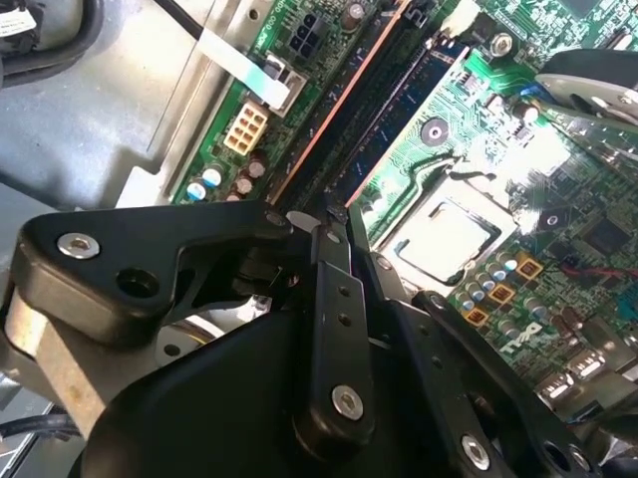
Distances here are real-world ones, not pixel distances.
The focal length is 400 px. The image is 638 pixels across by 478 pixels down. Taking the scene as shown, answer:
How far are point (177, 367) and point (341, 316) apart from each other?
0.035 meters

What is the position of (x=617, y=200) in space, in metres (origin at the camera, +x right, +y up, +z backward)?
(0.141, 0.018, -0.183)

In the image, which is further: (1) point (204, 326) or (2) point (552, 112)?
(1) point (204, 326)

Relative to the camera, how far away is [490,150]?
0.560 feet

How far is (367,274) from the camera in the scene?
122 mm

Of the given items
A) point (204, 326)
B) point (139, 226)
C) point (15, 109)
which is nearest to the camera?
point (139, 226)

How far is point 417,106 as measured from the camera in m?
0.147

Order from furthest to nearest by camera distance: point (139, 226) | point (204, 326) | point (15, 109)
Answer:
point (204, 326) > point (15, 109) > point (139, 226)

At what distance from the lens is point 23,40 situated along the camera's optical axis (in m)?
0.150

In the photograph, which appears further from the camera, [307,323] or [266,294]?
[266,294]

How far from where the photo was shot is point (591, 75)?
4.25 inches

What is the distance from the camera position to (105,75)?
169 mm

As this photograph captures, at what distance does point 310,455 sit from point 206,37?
0.134m

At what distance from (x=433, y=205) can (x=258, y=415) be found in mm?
139

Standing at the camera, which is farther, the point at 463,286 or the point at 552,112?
the point at 463,286

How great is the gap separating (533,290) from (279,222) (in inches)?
6.35

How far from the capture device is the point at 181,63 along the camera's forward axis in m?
0.167

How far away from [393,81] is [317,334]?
115mm

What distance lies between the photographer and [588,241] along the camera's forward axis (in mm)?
193

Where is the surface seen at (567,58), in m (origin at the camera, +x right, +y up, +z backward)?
(0.078, 0.056, -0.121)

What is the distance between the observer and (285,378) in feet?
0.234

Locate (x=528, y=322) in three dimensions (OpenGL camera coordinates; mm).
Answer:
(118, -47, -219)
